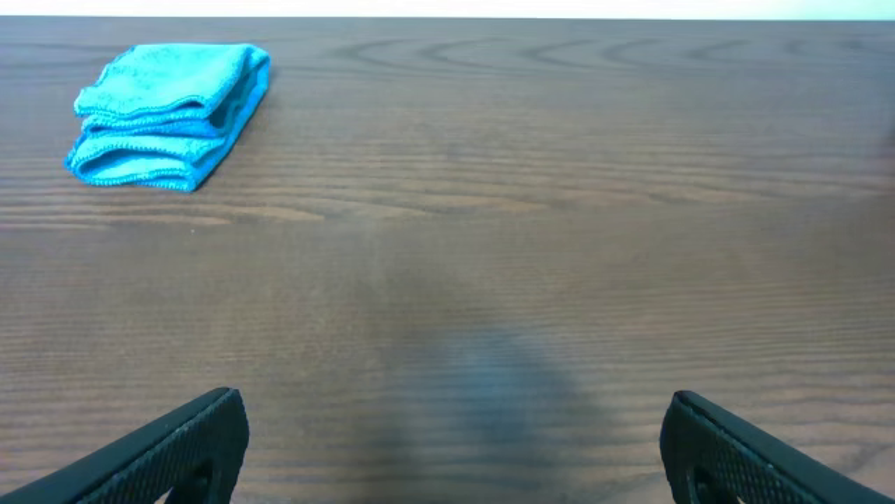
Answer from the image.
> What lateral and vertical jog brings the TCP onto the line toward the cloth at (169, 104)? (Unit: cm)
19.4 left, then 2.8 up
